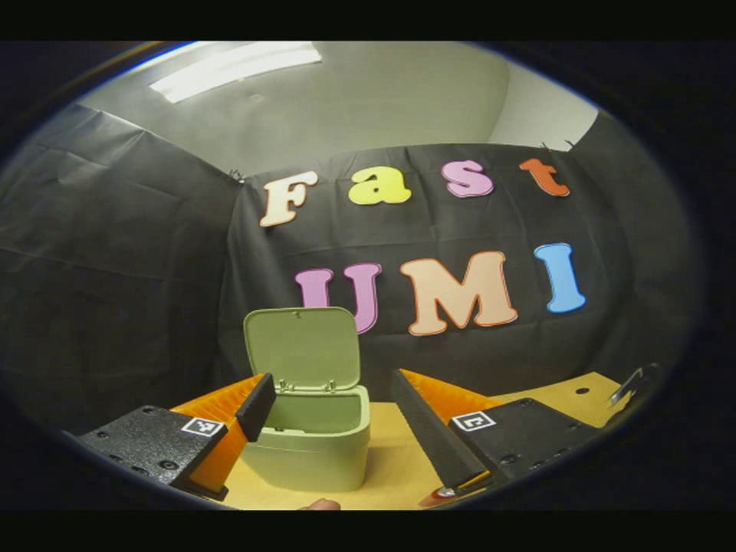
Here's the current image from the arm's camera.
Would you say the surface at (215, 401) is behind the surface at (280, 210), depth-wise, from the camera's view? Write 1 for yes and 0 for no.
0
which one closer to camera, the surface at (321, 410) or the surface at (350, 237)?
the surface at (321, 410)
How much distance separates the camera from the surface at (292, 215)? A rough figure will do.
92 cm
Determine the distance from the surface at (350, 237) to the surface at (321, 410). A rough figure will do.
63 cm
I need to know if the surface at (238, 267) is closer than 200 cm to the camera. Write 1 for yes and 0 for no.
1
